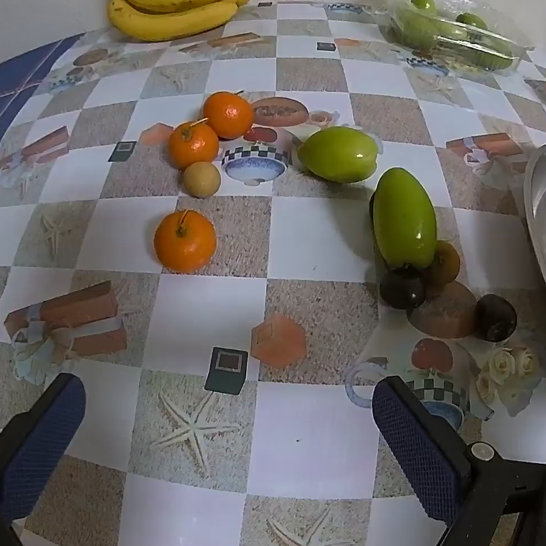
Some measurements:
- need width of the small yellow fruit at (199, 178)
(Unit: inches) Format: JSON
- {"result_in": 1.0}
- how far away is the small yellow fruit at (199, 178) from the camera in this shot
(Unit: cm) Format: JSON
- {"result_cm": 22.3}
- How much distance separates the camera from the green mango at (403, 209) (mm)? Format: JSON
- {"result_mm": 162}
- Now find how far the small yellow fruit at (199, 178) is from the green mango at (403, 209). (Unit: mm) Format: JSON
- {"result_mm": 130}
